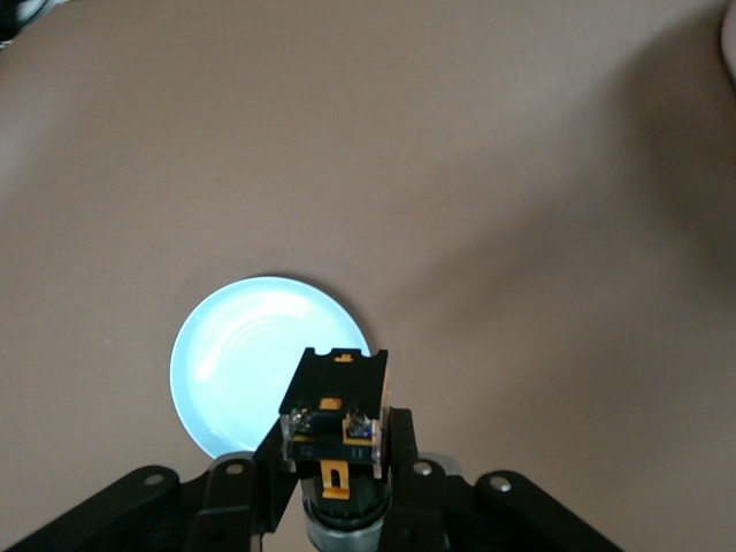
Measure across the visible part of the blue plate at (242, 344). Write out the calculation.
Real size ≈ 17.4 cm
Edges: (179, 416), (325, 294)
Size in the image = √((325 - 179)² + (416 - 294)²) = 190 px
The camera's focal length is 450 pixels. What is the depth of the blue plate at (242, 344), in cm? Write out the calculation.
Depth = focal length · real size / size in the image = 450 · 17.4 / 190 = 41.2 cm
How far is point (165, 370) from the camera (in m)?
0.419
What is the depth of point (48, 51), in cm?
39.9
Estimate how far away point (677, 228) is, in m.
0.386
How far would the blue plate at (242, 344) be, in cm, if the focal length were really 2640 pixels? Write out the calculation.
Depth = focal length · real size / size in the image = 2640 · 17.4 / 190 = 241.8 cm
